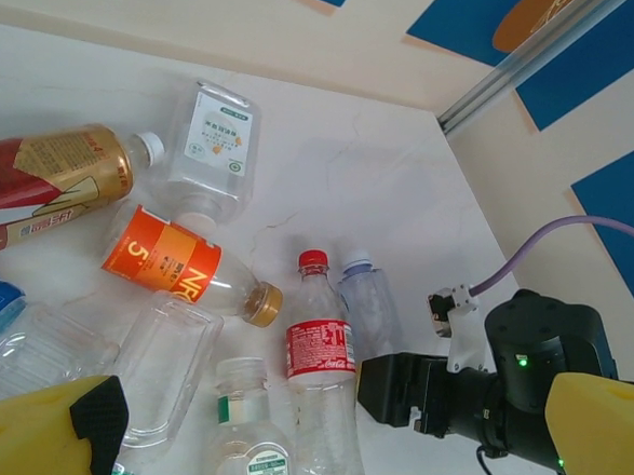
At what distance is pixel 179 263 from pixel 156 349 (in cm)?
6.8

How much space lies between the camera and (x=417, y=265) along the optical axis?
585mm

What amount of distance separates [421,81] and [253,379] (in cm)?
58.9

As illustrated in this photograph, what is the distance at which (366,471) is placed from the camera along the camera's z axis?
40.1 centimetres

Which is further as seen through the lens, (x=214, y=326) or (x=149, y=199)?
(x=149, y=199)

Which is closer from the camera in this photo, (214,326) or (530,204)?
(214,326)

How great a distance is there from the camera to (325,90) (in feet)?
2.14

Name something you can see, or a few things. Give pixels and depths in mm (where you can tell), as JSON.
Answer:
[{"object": "red-label cola bottle", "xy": [319, 347], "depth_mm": 373}, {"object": "square clear bottle", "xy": [214, 141]}, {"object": "pale blue cap", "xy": [356, 260], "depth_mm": 479}]

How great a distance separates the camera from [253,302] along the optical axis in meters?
0.38

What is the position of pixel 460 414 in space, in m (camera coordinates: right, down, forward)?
(0.116, 0.143, 0.340)

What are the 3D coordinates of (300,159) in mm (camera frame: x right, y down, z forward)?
(-21, -101, 550)

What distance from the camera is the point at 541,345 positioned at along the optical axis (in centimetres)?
25.7

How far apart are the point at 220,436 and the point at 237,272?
0.14 m

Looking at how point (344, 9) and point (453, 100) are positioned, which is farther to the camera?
point (453, 100)

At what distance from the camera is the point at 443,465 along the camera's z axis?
0.45 m

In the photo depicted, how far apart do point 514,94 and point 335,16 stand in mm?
414

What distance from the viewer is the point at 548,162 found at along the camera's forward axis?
729 mm

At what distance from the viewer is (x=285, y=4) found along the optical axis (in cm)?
49.6
